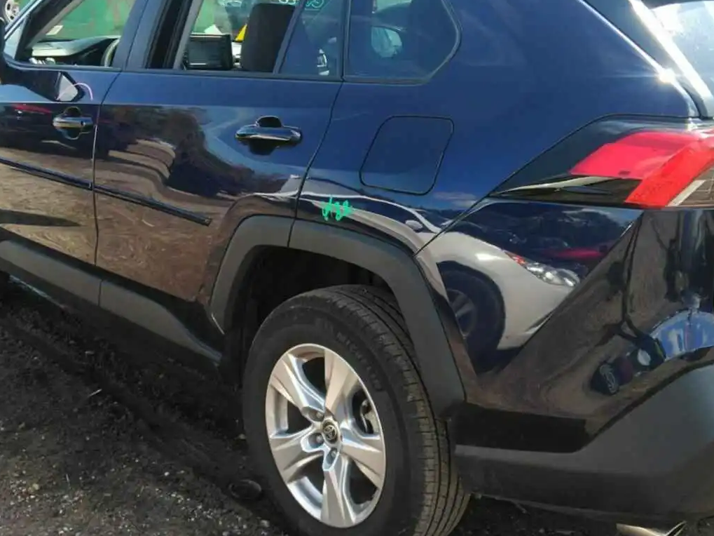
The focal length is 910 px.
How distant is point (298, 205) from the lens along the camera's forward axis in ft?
8.37

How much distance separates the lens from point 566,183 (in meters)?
1.98

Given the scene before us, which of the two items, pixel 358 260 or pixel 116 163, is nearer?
pixel 358 260

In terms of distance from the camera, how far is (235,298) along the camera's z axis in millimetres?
2868

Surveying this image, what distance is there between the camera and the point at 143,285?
3284mm

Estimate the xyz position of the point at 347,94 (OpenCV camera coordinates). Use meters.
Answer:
(-0.02, -0.47, 2.50)

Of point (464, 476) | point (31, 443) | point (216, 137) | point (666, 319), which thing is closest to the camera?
point (666, 319)

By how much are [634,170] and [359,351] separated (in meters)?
0.90

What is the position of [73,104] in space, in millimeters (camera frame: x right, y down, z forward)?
(-1054, -606, 3447)

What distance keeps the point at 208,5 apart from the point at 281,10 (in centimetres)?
48

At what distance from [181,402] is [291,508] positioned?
3.79 ft

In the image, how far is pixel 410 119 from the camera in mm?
2309

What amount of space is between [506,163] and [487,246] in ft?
0.64

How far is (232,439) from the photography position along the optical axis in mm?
3519

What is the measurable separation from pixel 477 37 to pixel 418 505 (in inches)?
47.4

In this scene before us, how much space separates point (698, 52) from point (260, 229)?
1.29 metres

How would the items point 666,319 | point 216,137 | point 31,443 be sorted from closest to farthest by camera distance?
point 666,319
point 216,137
point 31,443

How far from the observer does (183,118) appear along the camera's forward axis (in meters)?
2.96

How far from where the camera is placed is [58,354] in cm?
425

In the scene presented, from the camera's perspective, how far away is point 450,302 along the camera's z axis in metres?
2.20

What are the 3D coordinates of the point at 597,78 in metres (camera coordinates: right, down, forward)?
(0.53, -0.42, 2.01)

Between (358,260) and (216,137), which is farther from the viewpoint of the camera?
(216,137)

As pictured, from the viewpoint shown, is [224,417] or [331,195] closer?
[331,195]
